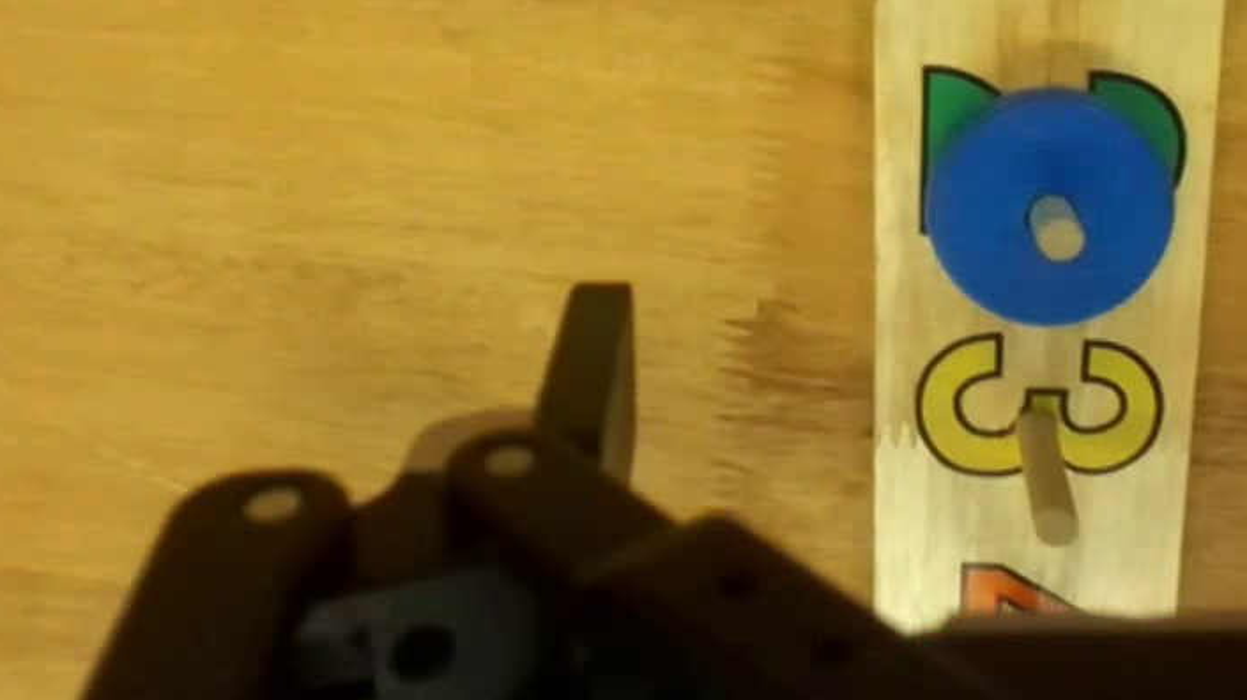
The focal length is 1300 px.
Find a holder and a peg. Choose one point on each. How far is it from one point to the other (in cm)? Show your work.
Holder: at (984, 13), depth: about 20.8 cm
Peg: at (1055, 228), depth: about 19.9 cm
Gap in the image plane: about 3.6 cm
Depth gap = 20.8 - 19.9 = 0.9 cm
Distance = sqrt(gap in the image plane^2 + depth gap^2) = sqrt(3.6^2 + 0.9^2) = 3.7 cm
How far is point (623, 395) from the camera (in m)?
0.141
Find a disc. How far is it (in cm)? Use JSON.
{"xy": [984, 197], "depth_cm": 20.2}
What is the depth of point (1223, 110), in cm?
21.4
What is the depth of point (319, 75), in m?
0.227
